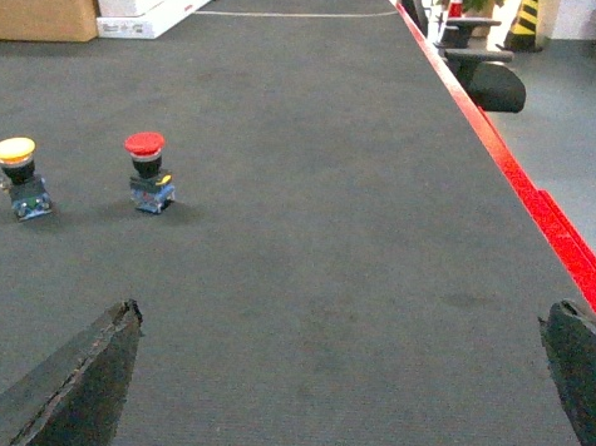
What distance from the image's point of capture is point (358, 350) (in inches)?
14.96

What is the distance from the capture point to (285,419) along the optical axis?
0.332 m

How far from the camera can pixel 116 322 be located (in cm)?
9.0

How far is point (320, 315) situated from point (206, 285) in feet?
0.338

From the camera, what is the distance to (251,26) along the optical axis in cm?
127.7

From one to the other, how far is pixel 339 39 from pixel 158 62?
43.0 centimetres

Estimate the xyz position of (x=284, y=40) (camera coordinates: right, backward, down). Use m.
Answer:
(-0.033, -1.164, -0.428)

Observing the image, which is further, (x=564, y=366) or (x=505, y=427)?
(x=505, y=427)

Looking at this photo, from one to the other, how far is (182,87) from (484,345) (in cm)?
69.4

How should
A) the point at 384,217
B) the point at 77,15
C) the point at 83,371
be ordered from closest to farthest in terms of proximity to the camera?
the point at 83,371
the point at 384,217
the point at 77,15

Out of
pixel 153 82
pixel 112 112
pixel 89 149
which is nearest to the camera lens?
pixel 89 149

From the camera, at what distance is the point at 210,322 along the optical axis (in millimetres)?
400

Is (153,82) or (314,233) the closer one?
(314,233)

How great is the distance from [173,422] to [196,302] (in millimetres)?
111

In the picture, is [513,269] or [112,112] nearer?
[513,269]

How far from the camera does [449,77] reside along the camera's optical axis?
954mm

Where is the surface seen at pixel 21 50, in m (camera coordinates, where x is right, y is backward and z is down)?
(-0.597, -1.067, -0.374)

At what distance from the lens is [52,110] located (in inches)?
30.79

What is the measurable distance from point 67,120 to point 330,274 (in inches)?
20.41

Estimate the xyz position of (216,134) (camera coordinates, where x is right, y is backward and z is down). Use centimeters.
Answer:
(-11.7, -71.6, -12.7)

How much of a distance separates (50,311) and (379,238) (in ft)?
0.987

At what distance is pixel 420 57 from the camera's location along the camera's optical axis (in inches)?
41.64

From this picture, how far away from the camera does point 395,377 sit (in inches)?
14.16
